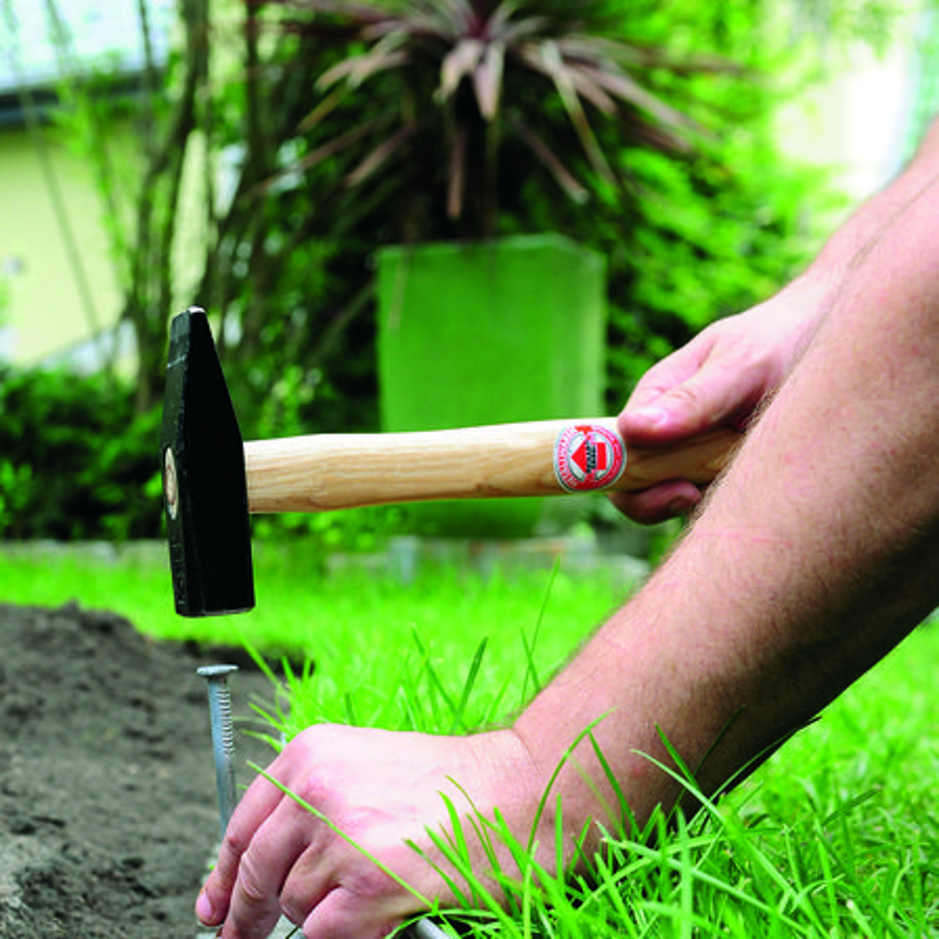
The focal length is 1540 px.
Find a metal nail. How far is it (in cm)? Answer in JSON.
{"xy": [225, 808], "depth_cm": 58.2}
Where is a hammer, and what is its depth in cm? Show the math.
Pixel: (359, 472)
Opposite edges: (166, 481), (732, 451)
Apparent size = sqrt((732 - 166)**2 + (481 - 451)**2) = 567 px
True size ~ 23.7 cm
Depth = focal length * true size / apparent size = 1540 * 23.7 / 567 = 64.4 cm
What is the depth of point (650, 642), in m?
0.53
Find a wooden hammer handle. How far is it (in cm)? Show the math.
Pixel: (472, 466)
Opposite edges: (246, 474), (736, 445)
Apparent size = sqrt((736 - 246)**2 + (474 - 445)**2) = 491 px
True size ~ 20.7 cm
Depth = focal length * true size / apparent size = 1540 * 20.7 / 491 = 64.9 cm
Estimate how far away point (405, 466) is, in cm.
65.3
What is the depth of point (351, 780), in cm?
55.0
